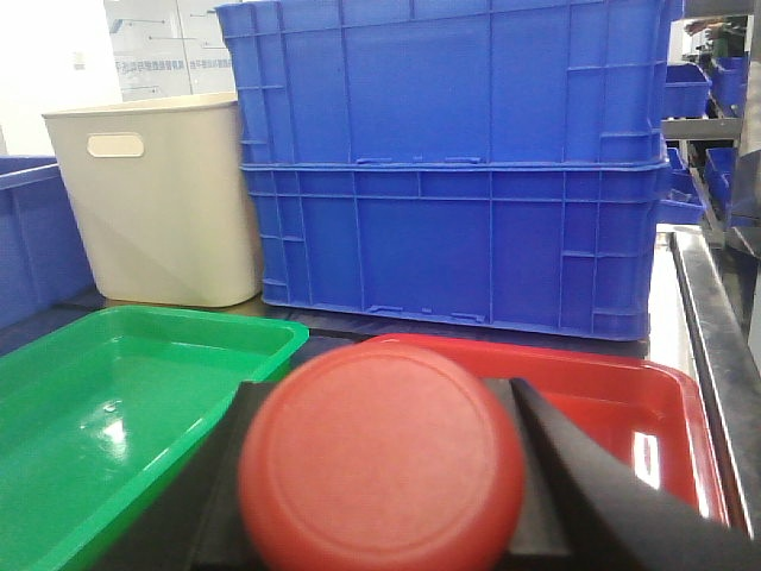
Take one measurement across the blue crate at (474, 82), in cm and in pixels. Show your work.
Physical size ≈ 39.8 cm
Opposite edges: (236, 82), (664, 82)
Size in pixels = 664 - 236 = 428 px
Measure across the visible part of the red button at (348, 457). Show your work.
Physical size ≈ 3.8 cm
Opposite edges: (241, 457), (522, 457)
Size in pixels = 522 - 241 = 281 px
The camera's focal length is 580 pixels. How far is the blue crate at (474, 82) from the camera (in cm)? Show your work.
Depth = focal length * physical size / size in pixels = 580 * 39.8 / 428 = 53.9 cm
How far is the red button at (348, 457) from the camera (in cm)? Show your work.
Depth = focal length * physical size / size in pixels = 580 * 3.8 / 281 = 7.8 cm
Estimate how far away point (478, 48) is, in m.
0.506
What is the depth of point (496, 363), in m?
0.476
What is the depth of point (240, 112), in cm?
61.6
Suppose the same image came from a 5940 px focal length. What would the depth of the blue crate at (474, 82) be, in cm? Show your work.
Depth = focal length * physical size / size in pixels = 5940 * 39.8 / 428 = 552.4 cm
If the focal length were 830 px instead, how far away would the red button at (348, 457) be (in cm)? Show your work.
Depth = focal length * physical size / size in pixels = 830 * 3.8 / 281 = 11.2 cm
